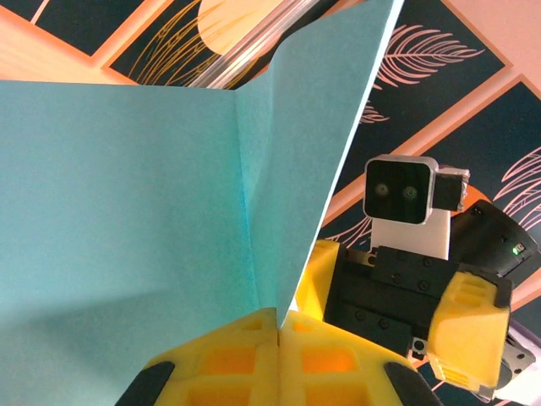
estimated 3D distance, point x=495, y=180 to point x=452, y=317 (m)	0.676
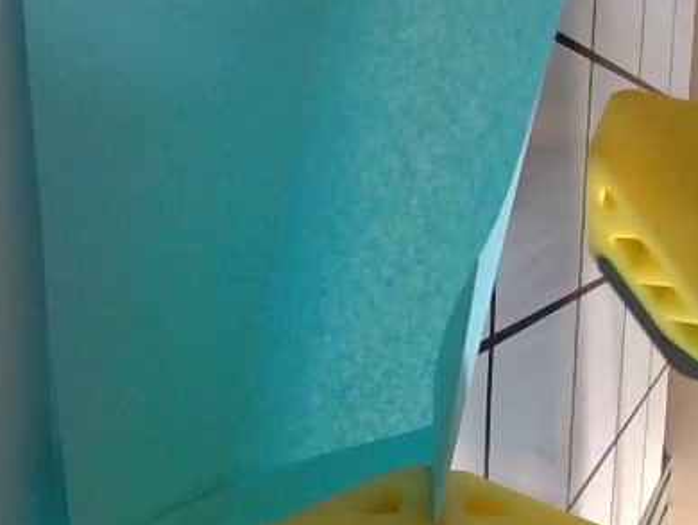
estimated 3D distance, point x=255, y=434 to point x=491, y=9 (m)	0.121
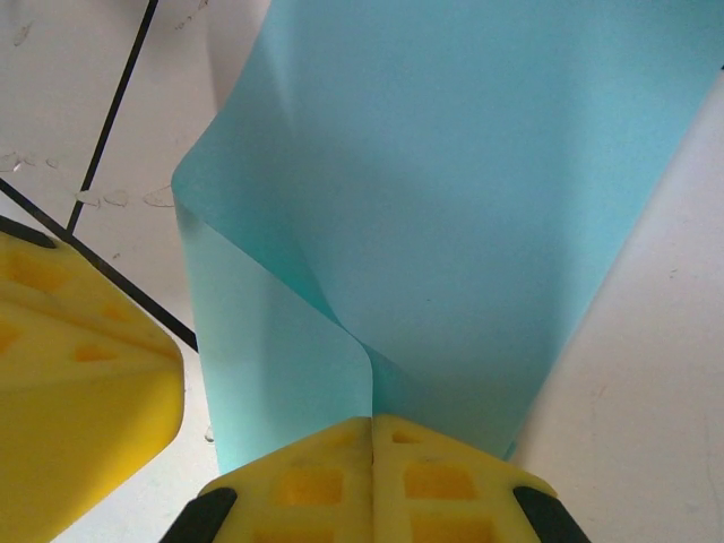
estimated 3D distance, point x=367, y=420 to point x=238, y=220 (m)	0.060
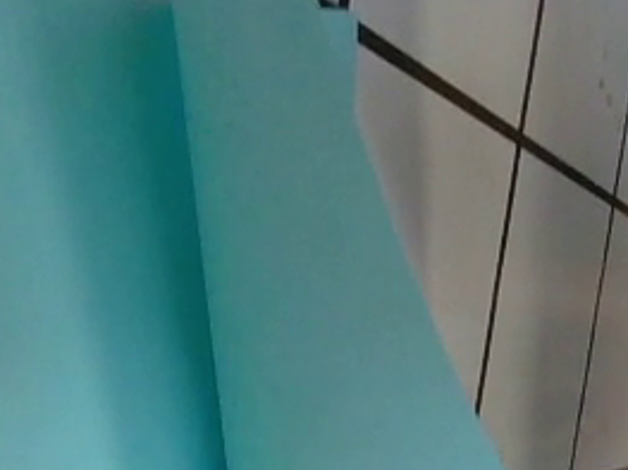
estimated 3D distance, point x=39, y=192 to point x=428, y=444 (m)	0.063
